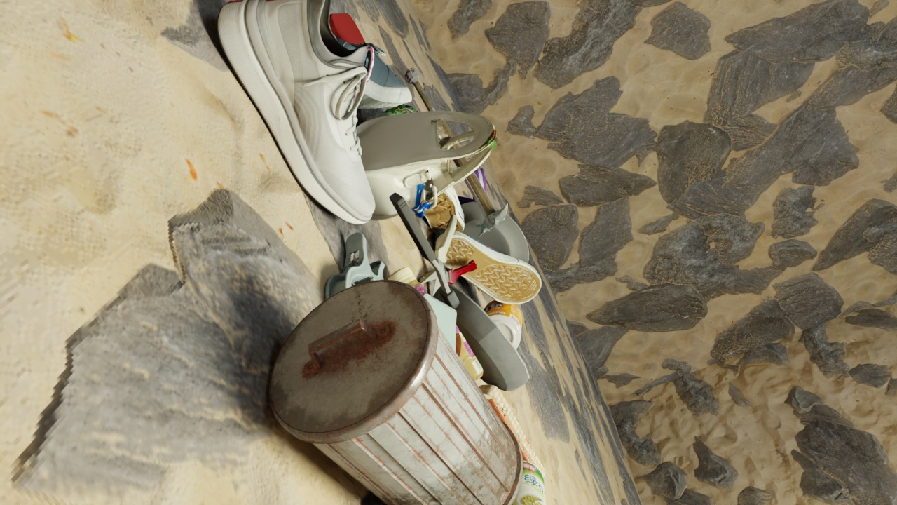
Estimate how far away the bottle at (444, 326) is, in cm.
80.3
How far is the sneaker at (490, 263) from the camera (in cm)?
118.5
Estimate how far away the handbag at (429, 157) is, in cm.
83.9
